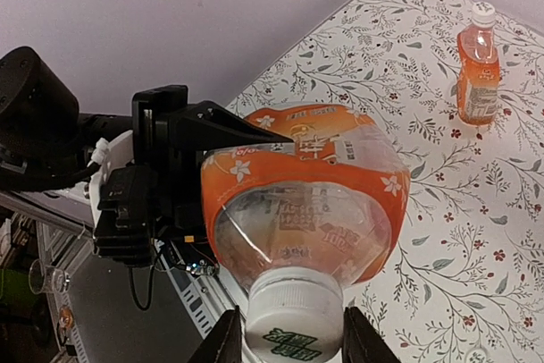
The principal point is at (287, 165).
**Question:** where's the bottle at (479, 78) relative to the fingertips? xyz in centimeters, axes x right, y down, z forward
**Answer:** (23.5, -16.0, 22.0)

